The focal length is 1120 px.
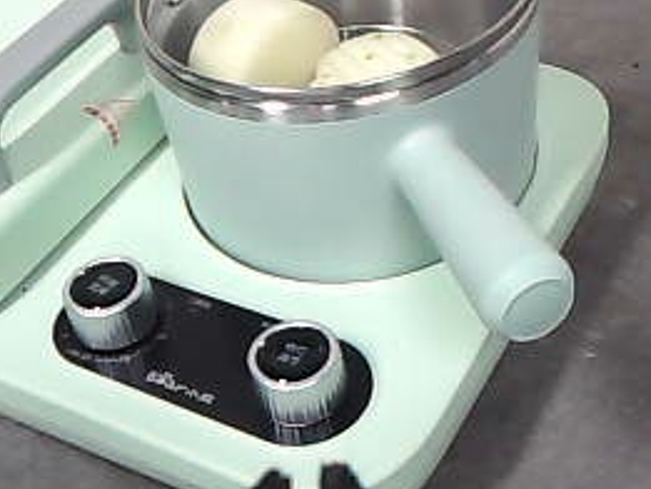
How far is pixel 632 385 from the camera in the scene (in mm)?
450

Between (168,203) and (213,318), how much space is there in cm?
7.7

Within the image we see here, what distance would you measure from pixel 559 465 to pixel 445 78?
0.154 metres

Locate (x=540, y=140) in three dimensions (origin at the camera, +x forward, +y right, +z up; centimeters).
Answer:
(48.2, 9.1, 4.4)

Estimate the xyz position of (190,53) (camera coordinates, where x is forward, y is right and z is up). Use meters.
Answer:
(0.446, -0.054, 0.076)

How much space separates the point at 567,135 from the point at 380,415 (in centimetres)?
16.5

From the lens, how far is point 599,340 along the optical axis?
0.470 meters

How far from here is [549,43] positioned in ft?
2.058

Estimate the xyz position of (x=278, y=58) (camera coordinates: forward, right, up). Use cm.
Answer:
(44.6, -1.9, 7.4)

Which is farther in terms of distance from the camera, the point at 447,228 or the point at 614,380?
the point at 614,380

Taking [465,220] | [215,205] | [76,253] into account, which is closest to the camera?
[465,220]

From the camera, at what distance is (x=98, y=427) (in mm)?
407

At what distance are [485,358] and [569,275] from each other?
7.7 centimetres

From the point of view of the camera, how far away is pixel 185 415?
1.309 ft

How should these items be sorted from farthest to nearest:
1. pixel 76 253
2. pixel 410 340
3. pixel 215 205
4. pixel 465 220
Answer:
pixel 76 253 → pixel 215 205 → pixel 410 340 → pixel 465 220

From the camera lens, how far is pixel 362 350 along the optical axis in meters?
0.410

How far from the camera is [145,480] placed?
44.7 cm

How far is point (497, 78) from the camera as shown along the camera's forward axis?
15.87 inches

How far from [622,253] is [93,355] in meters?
0.237

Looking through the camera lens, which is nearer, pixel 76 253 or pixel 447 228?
pixel 447 228

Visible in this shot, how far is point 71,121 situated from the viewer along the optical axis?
478mm

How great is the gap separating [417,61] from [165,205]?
128mm

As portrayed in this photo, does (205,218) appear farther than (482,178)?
Yes
